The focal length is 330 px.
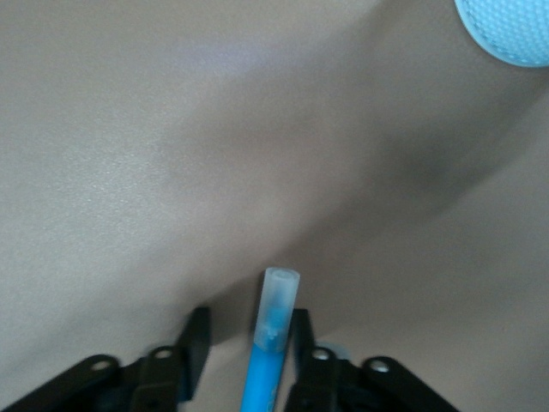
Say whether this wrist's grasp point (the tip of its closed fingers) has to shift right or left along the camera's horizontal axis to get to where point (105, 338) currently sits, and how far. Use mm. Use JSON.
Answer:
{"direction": "left", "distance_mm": 69}

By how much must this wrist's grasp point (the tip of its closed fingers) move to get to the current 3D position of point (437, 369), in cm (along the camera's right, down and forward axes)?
(9.2, 2.2, 0.3)

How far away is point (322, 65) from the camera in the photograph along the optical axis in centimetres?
13.9

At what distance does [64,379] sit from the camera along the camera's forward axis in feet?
0.34

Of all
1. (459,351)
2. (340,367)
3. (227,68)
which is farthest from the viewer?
(459,351)

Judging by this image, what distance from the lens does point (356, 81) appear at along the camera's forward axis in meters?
0.14

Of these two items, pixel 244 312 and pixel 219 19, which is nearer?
pixel 219 19

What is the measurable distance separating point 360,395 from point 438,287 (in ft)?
0.26

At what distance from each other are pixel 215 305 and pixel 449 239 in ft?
0.37

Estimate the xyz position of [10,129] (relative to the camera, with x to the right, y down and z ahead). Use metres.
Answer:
(-0.110, -0.032, 0.136)

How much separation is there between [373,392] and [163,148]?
0.12 meters

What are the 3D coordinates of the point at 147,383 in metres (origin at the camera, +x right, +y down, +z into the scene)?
(-0.039, 0.053, 0.099)

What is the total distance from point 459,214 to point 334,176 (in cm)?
6.2

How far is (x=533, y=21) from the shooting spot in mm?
118

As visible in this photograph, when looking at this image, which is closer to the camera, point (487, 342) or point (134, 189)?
point (134, 189)

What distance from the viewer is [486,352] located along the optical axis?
0.17 m

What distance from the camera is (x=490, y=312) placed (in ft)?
0.54

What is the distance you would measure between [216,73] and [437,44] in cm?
9.4

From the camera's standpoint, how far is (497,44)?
0.440ft

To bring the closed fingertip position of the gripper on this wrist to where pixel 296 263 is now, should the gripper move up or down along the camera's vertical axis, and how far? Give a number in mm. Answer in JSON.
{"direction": "up", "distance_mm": 34}

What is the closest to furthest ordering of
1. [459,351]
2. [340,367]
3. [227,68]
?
[340,367] → [227,68] → [459,351]

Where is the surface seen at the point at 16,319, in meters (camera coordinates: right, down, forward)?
(-0.118, 0.051, 0.149)

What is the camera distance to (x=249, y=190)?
0.15 meters

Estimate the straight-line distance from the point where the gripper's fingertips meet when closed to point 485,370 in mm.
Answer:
120

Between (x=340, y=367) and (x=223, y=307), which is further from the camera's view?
(x=223, y=307)

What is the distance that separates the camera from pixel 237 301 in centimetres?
15.4

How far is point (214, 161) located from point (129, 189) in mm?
39
